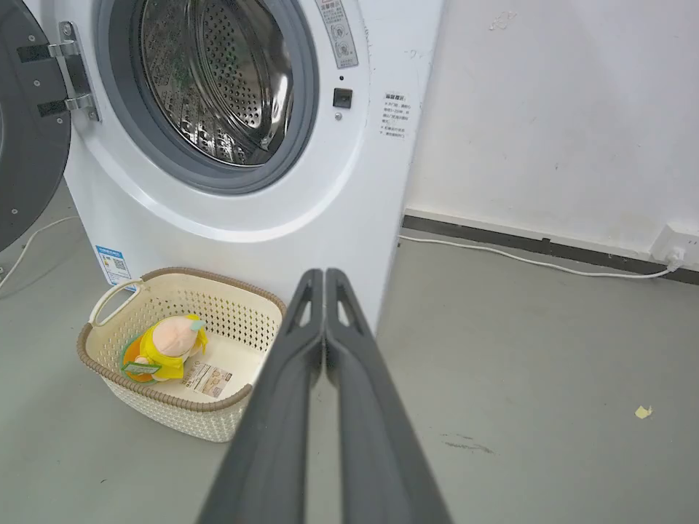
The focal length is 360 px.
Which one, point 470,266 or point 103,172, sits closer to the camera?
point 103,172

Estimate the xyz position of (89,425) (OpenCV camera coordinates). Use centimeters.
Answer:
(-43.1, 27.3, 54.7)

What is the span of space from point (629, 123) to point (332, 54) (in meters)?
0.769

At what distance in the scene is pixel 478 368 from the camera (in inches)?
28.84

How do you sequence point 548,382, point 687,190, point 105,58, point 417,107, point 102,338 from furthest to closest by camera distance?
point 687,190
point 548,382
point 102,338
point 105,58
point 417,107

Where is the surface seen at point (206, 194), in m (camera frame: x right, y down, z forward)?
(-0.235, -0.111, 0.567)

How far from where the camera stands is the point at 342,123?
1.477 ft

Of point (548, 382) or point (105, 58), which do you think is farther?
point (548, 382)

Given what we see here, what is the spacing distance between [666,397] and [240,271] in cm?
83.8

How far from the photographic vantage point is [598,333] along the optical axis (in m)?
0.834

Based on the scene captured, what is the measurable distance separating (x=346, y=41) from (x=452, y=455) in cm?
61.6

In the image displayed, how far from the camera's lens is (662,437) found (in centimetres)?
64.7

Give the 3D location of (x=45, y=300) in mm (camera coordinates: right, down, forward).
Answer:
(-699, 90, 748)

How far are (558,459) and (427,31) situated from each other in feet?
2.148

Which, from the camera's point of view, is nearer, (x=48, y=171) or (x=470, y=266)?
(x=48, y=171)

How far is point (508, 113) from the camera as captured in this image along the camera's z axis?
869 mm

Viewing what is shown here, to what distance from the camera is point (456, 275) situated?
964 mm

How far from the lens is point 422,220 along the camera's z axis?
1.080 meters

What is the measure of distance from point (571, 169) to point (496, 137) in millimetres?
200

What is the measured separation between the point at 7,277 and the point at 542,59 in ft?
4.446

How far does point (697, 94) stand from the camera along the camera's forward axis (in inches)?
30.16

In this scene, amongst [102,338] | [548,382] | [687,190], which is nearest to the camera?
[102,338]

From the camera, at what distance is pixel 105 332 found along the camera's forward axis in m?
0.550
